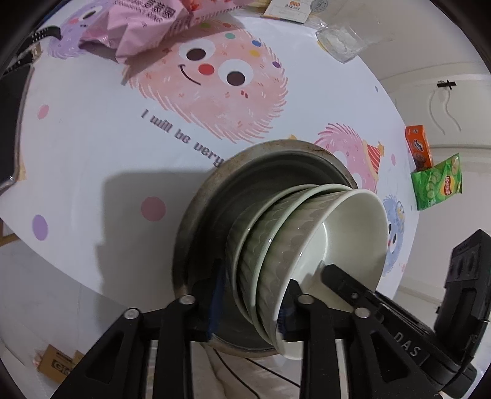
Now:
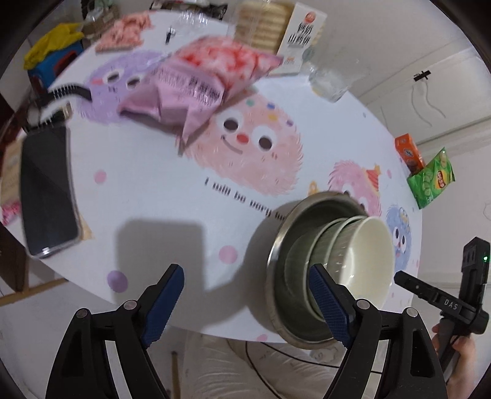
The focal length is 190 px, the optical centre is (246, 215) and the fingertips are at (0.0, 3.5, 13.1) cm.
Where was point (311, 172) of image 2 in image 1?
[293, 125]
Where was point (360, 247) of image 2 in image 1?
[340, 227]
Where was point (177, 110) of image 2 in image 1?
[119, 30]
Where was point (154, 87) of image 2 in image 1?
[107, 10]
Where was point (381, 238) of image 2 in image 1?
[375, 219]
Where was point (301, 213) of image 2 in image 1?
[252, 163]
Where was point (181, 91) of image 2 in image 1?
[135, 11]
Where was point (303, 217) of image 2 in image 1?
[260, 170]
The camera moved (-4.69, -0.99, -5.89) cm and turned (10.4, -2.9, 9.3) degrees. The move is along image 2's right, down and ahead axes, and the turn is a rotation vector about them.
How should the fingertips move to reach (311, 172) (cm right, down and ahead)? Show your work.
In image 1: (293, 125)
Lens distortion: too large to triangulate
Depth by eye ≈ 25.7 cm
Right of the camera ≈ 9.4 cm
Down from the camera ≈ -6.2 cm
From the fingertips = (right, down, depth) - fingertips = (9.4, -6.2, 25.7) - (0.0, 3.5, 13.1) = (9.4, -9.7, 12.6) cm
Between the fingers? no
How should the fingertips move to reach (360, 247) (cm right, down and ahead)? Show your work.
In image 1: (340, 227)
Lens distortion: too large to triangulate
Depth by eye ≈ 18.6 cm
Right of the camera ≈ 12.9 cm
Down from the camera ≈ 3.6 cm
From the fingertips = (right, down, depth) - fingertips = (12.9, 3.6, 18.6) - (0.0, 3.5, 13.1) = (12.9, 0.1, 5.5) cm
Between the fingers? no
